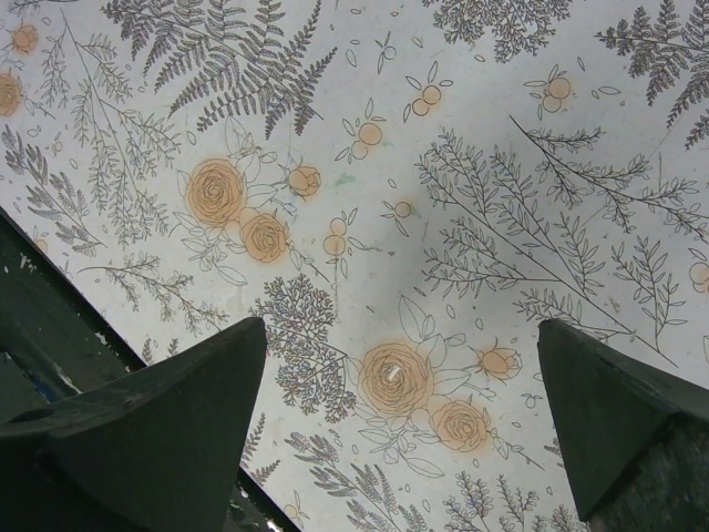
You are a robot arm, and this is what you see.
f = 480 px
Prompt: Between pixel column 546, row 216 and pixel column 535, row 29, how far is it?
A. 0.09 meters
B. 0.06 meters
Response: A

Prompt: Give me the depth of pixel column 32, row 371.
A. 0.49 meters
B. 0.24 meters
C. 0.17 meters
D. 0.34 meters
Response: D

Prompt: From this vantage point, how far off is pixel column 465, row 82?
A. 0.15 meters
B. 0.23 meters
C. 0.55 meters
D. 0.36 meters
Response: B

